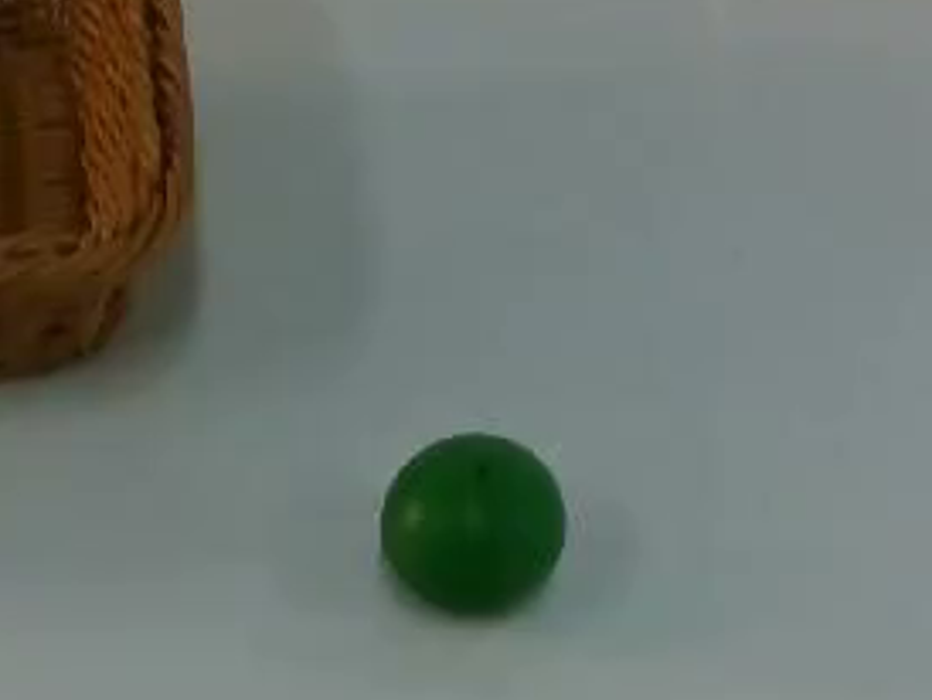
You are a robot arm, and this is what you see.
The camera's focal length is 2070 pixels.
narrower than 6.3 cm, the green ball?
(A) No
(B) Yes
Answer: (B) Yes
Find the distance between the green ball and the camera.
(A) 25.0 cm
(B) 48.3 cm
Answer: (B) 48.3 cm
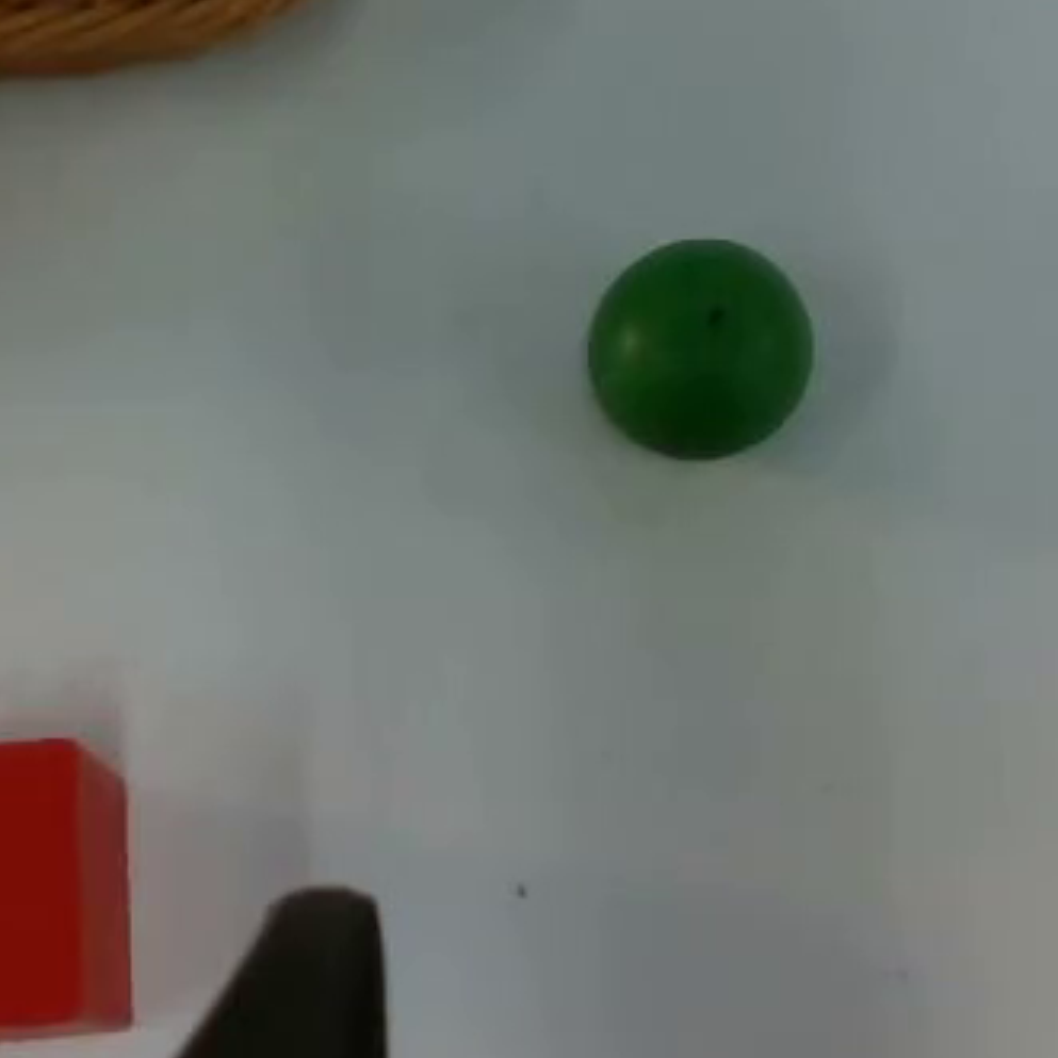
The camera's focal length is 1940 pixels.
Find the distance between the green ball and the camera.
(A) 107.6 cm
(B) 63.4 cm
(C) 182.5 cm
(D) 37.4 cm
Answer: (D) 37.4 cm
